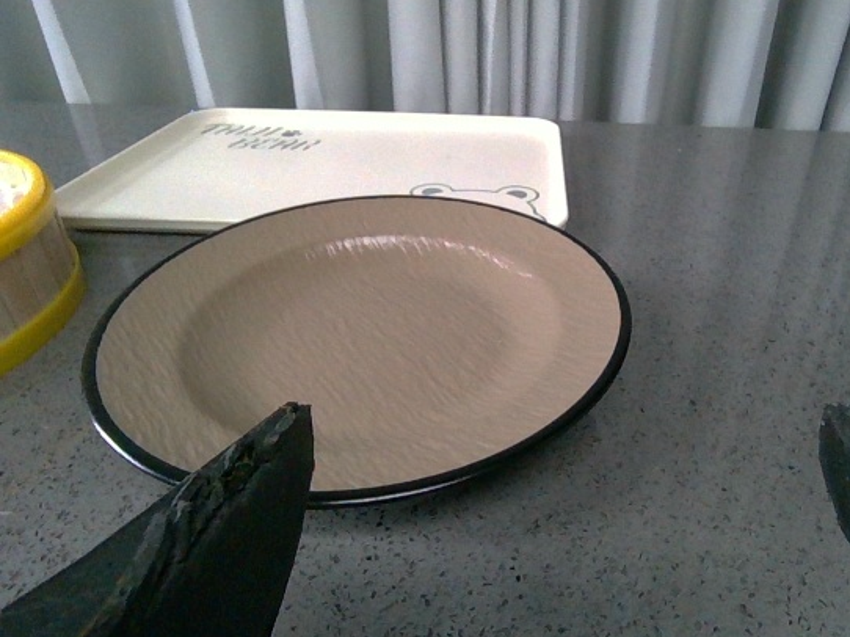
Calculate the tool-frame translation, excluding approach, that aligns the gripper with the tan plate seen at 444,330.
0.037 meters left; 0.105 meters down

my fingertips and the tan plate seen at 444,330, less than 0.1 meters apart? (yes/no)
no

